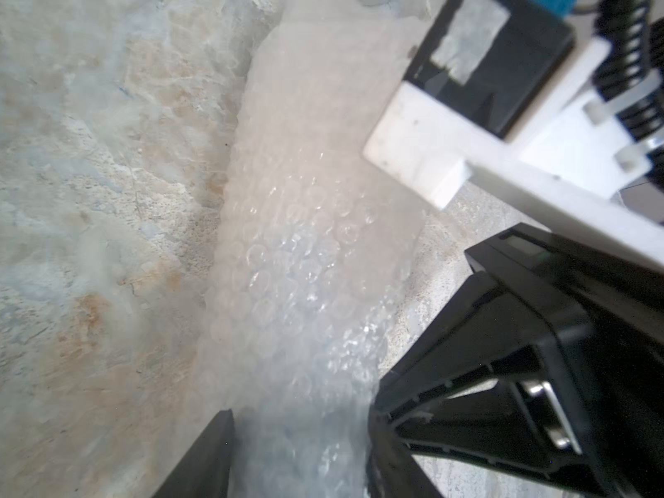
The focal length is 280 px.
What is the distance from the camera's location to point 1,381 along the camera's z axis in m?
0.085

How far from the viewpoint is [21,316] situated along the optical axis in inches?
3.58

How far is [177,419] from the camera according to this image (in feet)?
0.363

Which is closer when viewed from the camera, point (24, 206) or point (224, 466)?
point (224, 466)

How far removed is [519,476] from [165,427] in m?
0.137

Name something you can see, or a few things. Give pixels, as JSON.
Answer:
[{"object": "bluish tint", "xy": [327, 345]}]

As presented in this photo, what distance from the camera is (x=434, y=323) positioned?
4.56 inches

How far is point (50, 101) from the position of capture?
0.106m

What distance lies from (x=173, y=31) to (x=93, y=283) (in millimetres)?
124

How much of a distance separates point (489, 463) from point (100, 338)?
158 mm

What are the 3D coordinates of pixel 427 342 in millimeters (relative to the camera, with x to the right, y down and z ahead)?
(36, 34, 111)

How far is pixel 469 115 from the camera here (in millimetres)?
73

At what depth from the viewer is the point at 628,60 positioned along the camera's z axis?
0.250ft

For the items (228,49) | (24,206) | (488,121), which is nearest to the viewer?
(488,121)

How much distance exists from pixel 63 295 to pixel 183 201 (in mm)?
58

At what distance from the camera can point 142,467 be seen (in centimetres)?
10.2

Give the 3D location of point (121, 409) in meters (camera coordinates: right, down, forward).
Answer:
(-0.084, 0.060, 0.102)

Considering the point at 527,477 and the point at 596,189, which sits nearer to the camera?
the point at 596,189
